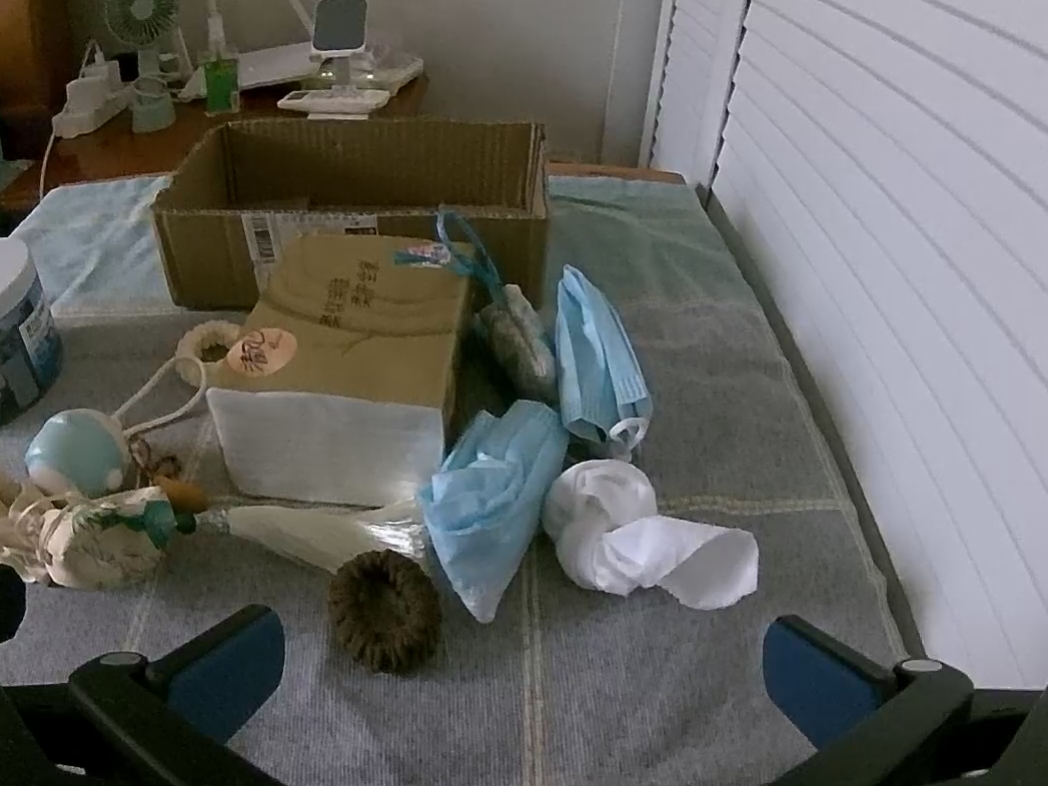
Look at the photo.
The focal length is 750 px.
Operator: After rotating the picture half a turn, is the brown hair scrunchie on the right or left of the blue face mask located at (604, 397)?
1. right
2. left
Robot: 1
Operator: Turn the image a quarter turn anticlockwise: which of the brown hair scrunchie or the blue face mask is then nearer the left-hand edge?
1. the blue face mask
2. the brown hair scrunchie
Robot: 1
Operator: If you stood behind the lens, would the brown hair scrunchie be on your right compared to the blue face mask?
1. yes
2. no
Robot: 2
